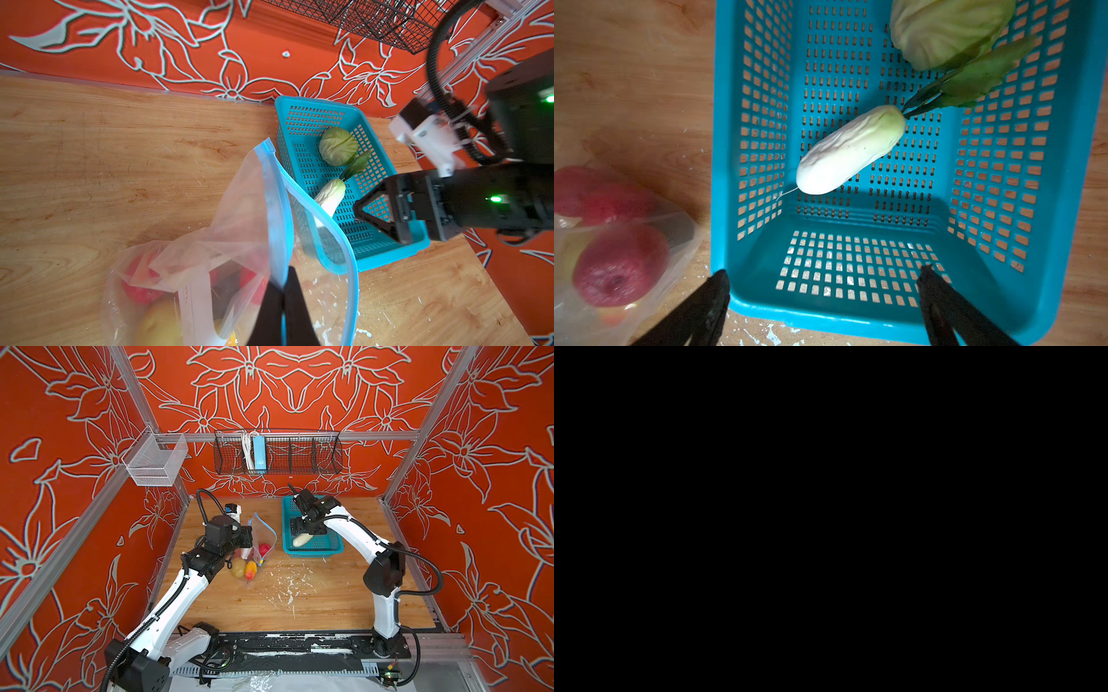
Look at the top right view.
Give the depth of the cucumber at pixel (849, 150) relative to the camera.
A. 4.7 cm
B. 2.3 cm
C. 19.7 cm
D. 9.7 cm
C
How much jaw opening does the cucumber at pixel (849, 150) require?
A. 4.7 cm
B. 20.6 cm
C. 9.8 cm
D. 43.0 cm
A
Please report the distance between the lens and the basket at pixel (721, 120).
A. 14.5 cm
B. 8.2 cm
A
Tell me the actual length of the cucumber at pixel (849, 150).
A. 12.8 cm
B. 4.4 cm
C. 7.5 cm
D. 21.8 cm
A
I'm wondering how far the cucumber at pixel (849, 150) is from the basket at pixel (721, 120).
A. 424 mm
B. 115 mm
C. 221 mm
B
